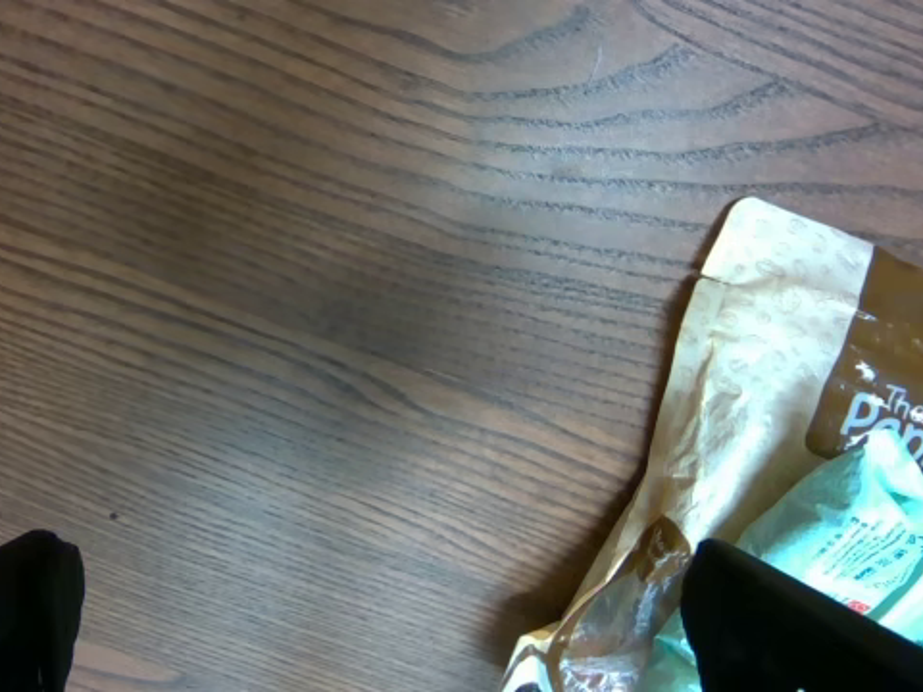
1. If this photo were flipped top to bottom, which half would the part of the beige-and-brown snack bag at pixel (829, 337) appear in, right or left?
right
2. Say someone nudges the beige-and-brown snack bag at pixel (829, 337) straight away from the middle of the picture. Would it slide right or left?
right
